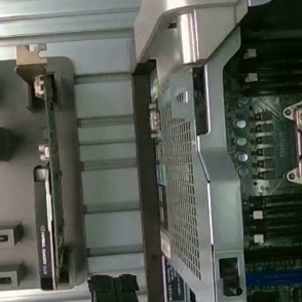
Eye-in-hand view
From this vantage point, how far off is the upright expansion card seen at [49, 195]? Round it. From the lens, the upright expansion card seen at [49, 195] is about 28 centimeters away.
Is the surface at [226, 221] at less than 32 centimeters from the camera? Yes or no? Yes
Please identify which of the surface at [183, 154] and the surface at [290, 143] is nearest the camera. Between the surface at [183, 154] and the surface at [290, 143], the one closer to the camera is the surface at [183, 154].
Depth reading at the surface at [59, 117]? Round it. The surface at [59, 117] appears at a camera distance of 36 centimeters.
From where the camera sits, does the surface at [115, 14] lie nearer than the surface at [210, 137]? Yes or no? No
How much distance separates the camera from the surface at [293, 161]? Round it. The camera is separated from the surface at [293, 161] by 38 centimeters.
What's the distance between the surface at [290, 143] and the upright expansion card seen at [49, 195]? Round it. The real-world distance between the surface at [290, 143] and the upright expansion card seen at [49, 195] is approximately 22 centimeters.
